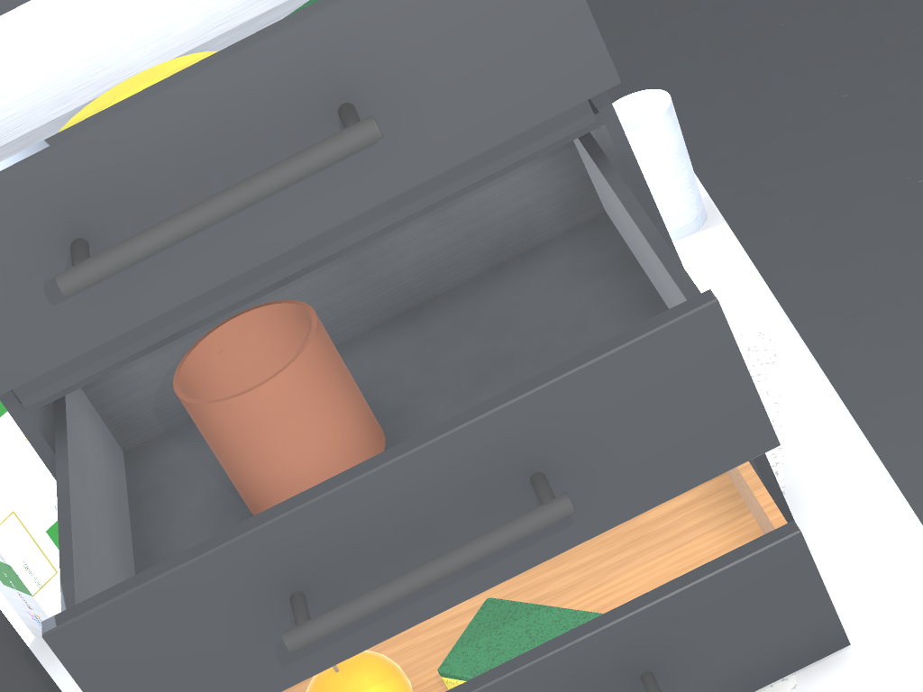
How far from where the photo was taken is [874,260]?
9.145ft

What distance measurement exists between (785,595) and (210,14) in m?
0.473

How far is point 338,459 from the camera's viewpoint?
42.59 inches

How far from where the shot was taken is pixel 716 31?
11.734 feet

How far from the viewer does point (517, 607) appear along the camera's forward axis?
1244 mm

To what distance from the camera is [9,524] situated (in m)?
1.436

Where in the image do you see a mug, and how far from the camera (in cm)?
[281,412], 105.6 cm

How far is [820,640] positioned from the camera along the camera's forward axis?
1139 mm

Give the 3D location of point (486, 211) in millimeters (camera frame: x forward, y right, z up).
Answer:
(1209, 15, 84)

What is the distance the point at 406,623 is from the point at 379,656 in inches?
10.24

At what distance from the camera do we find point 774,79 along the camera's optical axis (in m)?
3.337

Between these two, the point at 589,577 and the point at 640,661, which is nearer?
the point at 640,661

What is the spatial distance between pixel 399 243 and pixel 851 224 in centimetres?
179.2

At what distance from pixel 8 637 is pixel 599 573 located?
1.432 ft

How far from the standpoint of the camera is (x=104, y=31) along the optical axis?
44.04 inches

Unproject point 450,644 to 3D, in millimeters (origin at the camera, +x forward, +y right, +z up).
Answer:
(1296, -8, -200)

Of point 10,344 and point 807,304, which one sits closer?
point 10,344
